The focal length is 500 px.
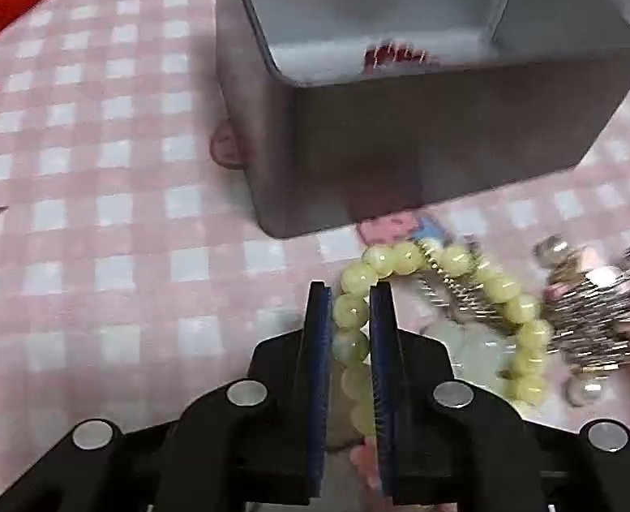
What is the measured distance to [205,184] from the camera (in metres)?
0.17

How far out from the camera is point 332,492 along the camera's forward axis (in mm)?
125

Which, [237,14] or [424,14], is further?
[424,14]

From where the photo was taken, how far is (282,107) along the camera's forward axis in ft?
0.36

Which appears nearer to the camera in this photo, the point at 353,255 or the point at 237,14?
the point at 237,14

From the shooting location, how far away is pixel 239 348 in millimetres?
142

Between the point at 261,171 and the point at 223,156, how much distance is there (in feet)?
0.13

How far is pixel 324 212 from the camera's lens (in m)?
0.15

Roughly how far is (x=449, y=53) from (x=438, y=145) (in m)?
0.10

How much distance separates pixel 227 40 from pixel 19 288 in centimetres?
10.7

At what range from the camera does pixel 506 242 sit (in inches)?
6.68

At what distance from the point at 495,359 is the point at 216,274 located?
3.46 inches

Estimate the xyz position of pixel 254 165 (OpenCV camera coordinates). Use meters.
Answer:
(-0.018, -0.027, 0.149)

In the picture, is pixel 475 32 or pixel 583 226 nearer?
pixel 583 226

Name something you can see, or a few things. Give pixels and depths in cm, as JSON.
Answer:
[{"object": "tin", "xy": [428, 127], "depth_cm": 13.2}]

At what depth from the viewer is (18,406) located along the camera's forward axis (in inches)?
4.85

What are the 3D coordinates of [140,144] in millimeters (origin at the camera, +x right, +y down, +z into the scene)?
(-64, -39, 173)

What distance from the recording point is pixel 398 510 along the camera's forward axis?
123 mm
